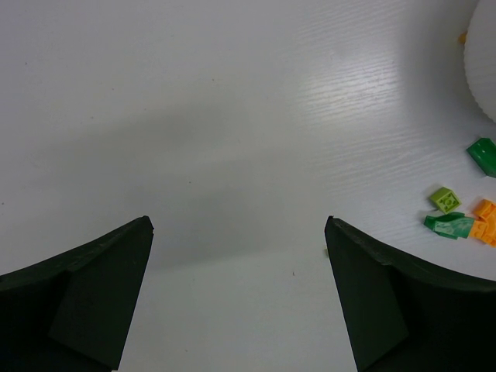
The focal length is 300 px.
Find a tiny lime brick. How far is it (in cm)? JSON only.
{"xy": [445, 199], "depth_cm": 26.1}
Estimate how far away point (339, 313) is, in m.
0.302
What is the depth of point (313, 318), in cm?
30.5
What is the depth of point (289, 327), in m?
0.309
